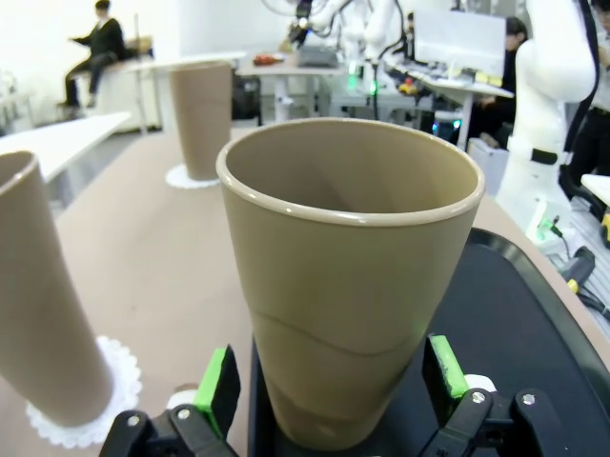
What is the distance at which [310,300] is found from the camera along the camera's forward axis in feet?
0.293

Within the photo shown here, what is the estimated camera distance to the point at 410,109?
5.914 ft

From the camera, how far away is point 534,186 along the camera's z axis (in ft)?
1.805

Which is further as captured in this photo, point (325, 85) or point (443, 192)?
point (325, 85)

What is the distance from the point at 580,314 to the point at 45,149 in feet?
3.423

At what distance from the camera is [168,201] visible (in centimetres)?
41.7

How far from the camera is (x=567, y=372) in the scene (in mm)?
198

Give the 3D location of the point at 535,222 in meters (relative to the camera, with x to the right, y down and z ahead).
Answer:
(0.436, -0.022, 0.561)

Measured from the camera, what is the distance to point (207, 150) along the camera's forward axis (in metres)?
0.431

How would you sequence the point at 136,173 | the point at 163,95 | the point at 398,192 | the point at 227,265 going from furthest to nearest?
the point at 163,95, the point at 136,173, the point at 227,265, the point at 398,192

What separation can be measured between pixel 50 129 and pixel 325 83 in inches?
66.75

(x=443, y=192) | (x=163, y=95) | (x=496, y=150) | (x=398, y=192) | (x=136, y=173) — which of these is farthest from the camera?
(x=163, y=95)

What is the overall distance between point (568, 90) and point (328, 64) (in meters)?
1.561

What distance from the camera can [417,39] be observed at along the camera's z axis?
1859 millimetres

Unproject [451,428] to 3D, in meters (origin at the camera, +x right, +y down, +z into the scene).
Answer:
(0.038, 0.051, 0.076)

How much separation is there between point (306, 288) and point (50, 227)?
13.3cm

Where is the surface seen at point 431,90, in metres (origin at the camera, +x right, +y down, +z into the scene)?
(0.761, -0.868, 1.891)

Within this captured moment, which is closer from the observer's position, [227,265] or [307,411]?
[307,411]

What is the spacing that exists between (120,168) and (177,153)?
4.05 inches

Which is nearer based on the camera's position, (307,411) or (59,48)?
(307,411)

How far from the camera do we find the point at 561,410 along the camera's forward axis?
6.80 inches

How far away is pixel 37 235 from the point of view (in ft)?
0.401

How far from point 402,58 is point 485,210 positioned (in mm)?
2222
